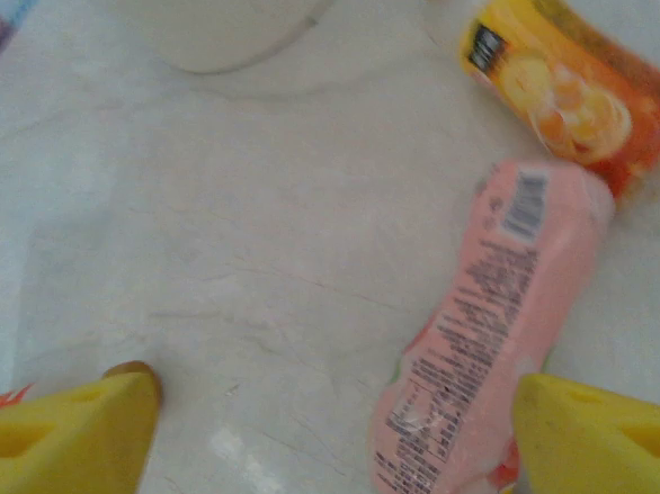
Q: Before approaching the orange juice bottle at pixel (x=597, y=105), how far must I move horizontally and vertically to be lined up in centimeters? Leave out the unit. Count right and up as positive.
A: 12.3, 3.5
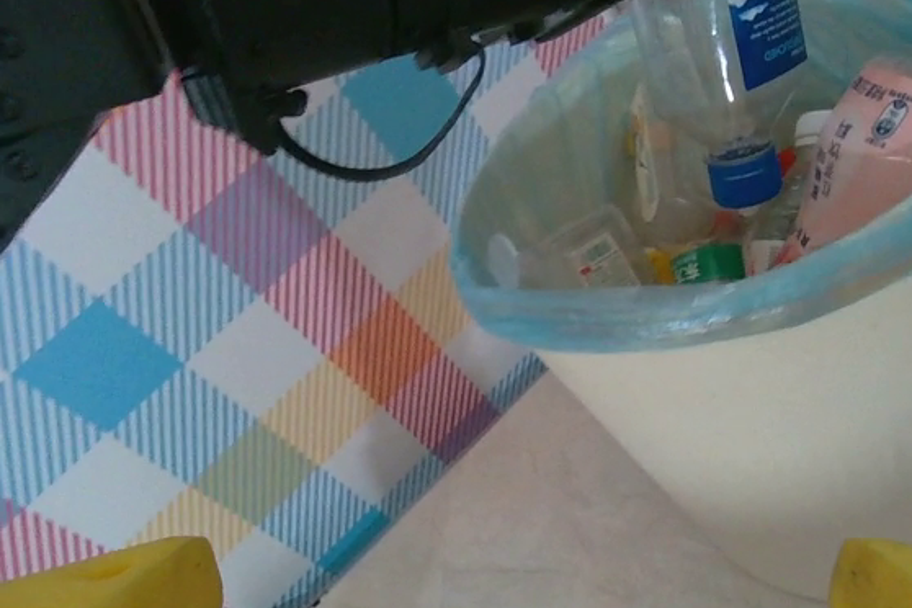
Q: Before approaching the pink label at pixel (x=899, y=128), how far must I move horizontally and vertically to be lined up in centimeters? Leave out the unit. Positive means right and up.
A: 12.7, 3.9
